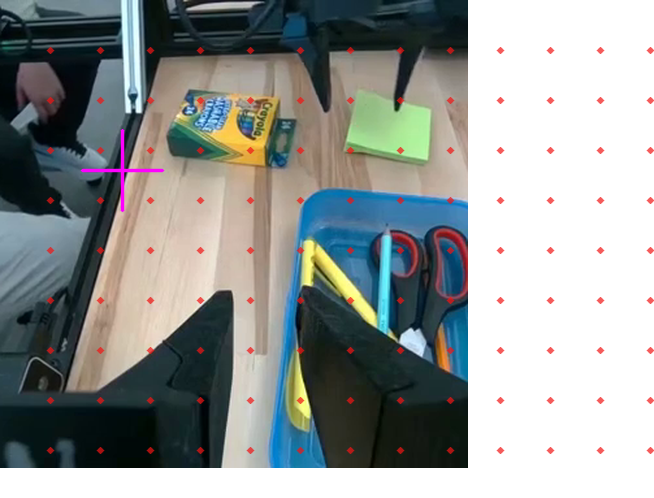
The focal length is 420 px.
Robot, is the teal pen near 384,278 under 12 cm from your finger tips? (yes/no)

no

